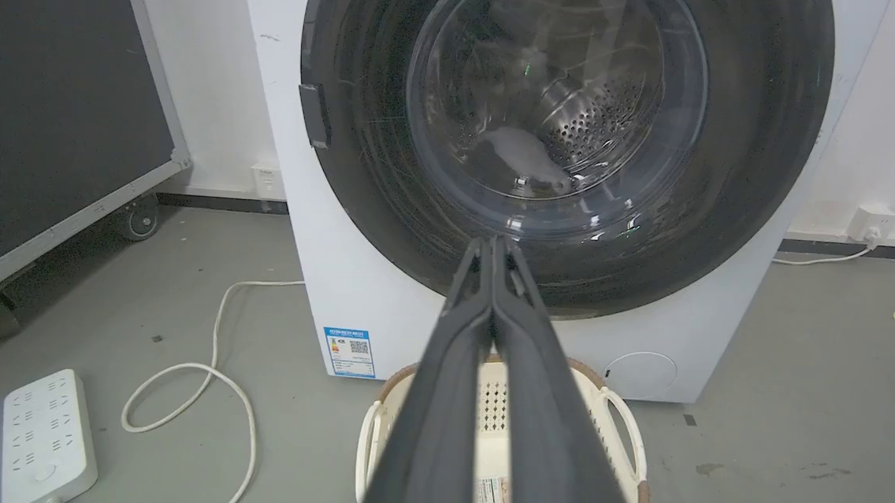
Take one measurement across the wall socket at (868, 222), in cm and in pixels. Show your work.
Physical size ≈ 10.6 cm
Edge pixels: (854, 215), (889, 233)
Size in the image = √((889 − 854)² + (233 − 215)²) = 39 px
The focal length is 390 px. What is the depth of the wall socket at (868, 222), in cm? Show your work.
Distance = focal length × physical size / size in the image = 390 × 10.6 / 39 = 106.0 cm
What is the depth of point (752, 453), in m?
0.586
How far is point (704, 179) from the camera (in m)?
0.386
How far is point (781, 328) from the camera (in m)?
0.825
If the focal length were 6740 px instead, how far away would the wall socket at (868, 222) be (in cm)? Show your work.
Distance = focal length × physical size / size in the image = 6740 × 10.6 / 39 = 1831.9 cm
